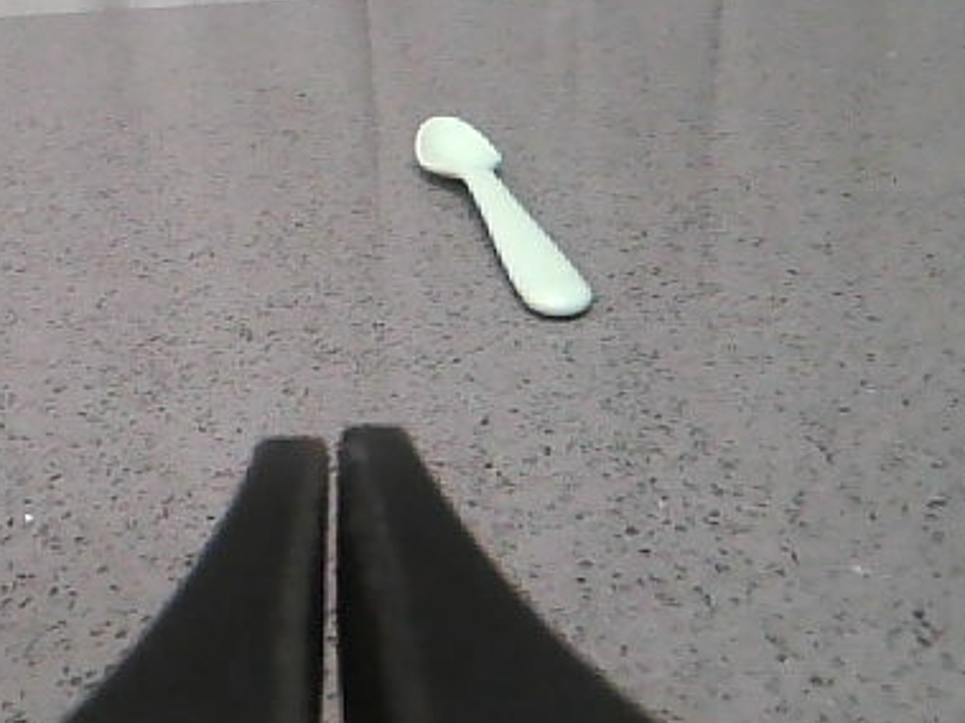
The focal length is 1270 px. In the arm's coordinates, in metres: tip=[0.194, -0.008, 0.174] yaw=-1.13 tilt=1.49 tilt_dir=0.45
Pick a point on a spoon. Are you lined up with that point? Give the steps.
Spoon: at (505, 215)
Going straight down, the gripper lands: below the image
Offset right in the image ≈ 0.069 m
Offset up in the image ≈ 0.306 m
Image right, in the arm's axes = (cos(yaw), sin(yaw)) = (cos(-1.13), sin(-1.13)) = (0.427, -0.904)
Image up, in the arm's axes = (-sin(yaw), cos(yaw)) = (0.904, 0.427)
Move = offset right × image right + offset up × image up = 0.069 × (0.427, -0.904) + 0.306 × (0.904, 0.427) = (0.306, 0.068) m
New position = tip + move = (0.194, -0.008) + (0.306, 0.068) = (0.500, 0.060) m
Length of the move = √(0.306² + 0.068²) = 0.313 m
Lined up (within 0.02 m)? 0.313 ≥ 0.02, so no
